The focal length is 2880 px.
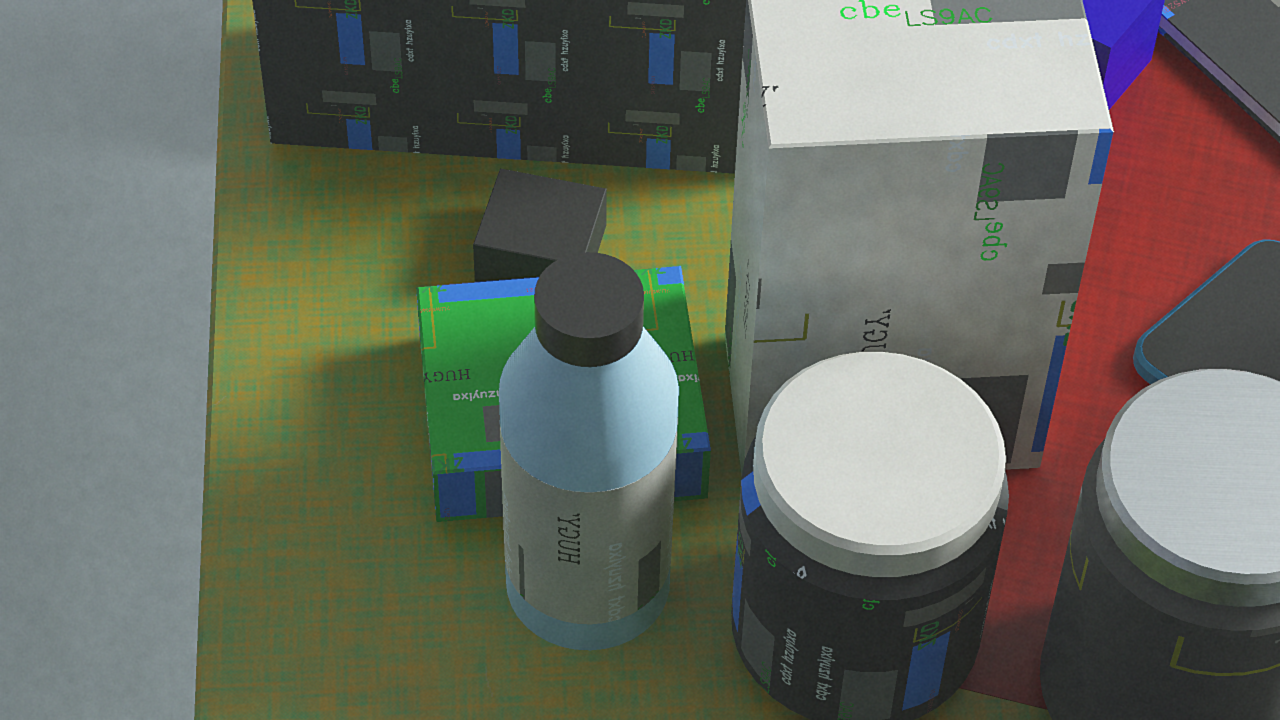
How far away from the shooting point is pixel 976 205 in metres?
0.819

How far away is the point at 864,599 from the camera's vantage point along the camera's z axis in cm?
80.4

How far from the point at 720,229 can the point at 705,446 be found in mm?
115

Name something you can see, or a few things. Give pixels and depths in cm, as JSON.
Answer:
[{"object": "box", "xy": [914, 196], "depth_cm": 81.4}, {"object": "block", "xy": [536, 225], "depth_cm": 95.9}]

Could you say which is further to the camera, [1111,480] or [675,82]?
[675,82]

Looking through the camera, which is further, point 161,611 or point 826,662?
point 161,611

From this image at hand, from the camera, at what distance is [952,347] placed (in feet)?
2.858

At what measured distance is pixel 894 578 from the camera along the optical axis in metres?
0.803

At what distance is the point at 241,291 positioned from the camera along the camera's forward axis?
3.170 feet

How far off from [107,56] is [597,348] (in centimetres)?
120.5

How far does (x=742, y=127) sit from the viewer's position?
0.862 meters

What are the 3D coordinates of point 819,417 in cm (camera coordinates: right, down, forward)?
(5.1, 1.6, 81.7)

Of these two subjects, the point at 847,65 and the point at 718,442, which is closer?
the point at 847,65

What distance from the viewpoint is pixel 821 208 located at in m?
0.815

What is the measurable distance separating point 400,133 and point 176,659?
710 mm

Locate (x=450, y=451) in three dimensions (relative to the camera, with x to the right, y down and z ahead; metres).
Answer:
(-0.059, 0.028, 0.894)

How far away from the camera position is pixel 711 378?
94.7 centimetres

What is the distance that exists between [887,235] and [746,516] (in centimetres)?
9.0
